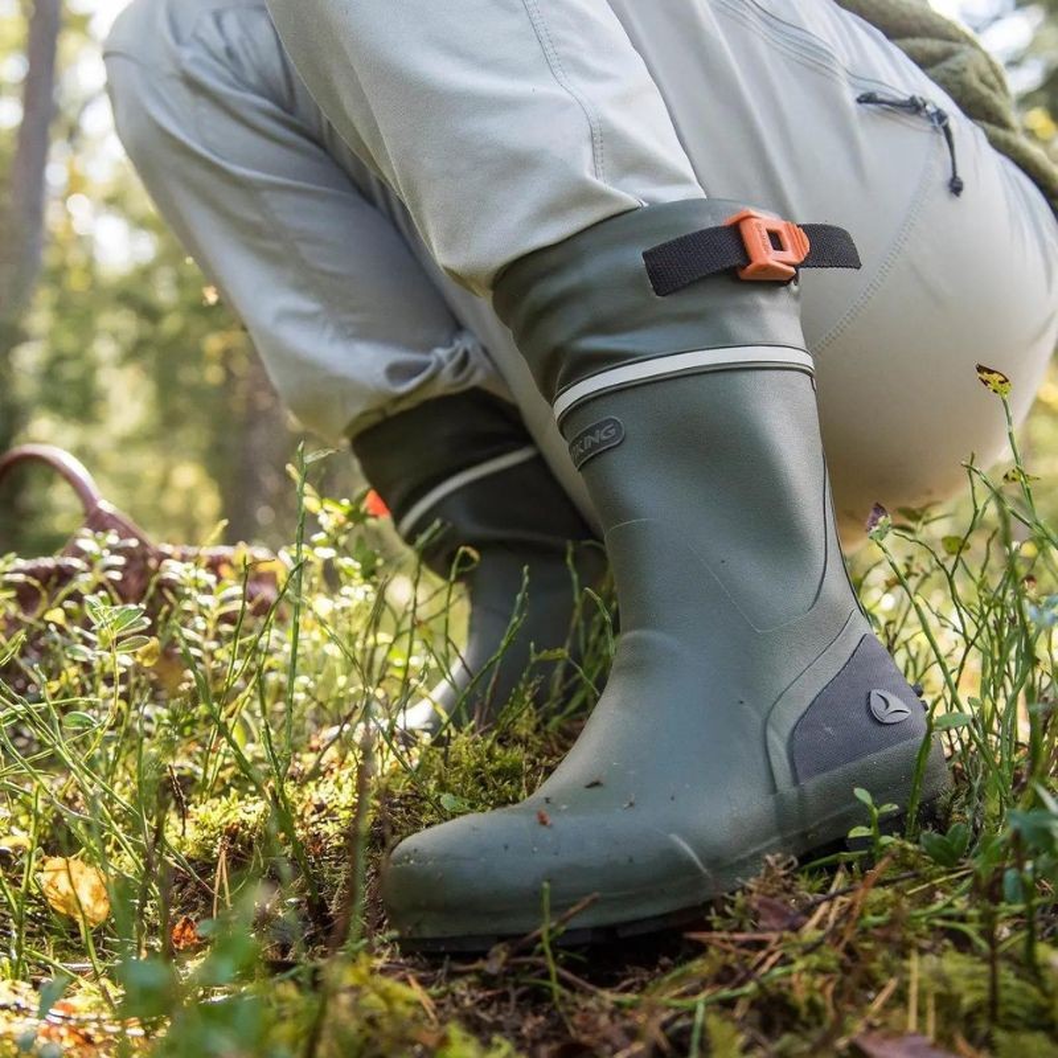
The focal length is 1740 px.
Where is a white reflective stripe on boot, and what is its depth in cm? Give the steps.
Pixel: (684, 366)
Opposite edges: (560, 396), (803, 351)
Size in the image = sqrt((803 - 560)**2 + (396 - 351)**2) = 247 px
Real size ~ 12.7 cm
Depth = focal length * real size / size in the image = 1740 * 12.7 / 247 = 89.5 cm
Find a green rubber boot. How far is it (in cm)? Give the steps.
Pixel: (696, 612)
Opposite edges: (653, 925), (712, 200)
Size in the image = sqrt((712 - 653)**2 + (925 - 200)**2) = 727 px
Real size ~ 36.6 cm
Depth = focal length * real size / size in the image = 1740 * 36.6 / 727 = 87.6 cm
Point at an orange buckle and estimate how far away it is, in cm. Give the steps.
Pixel: (770, 246)
Opposite edges: (734, 216), (796, 270)
Size in the image = sqrt((796 - 734)**2 + (270 - 216)**2) = 82 px
Real size ~ 4.3 cm
Depth = focal length * real size / size in the image = 1740 * 4.3 / 82 = 91.2 cm
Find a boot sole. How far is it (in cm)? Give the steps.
Pixel: (735, 873)
Opposite edges: (402, 948), (946, 770)
Size in the image = sqrt((946 - 402)**2 + (948 - 770)**2) = 572 px
Real size ~ 27.5 cm
Depth = focal length * real size / size in the image = 1740 * 27.5 / 572 = 83.7 cm
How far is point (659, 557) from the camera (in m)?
0.889
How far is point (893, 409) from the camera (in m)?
1.100
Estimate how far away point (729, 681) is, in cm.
85.6
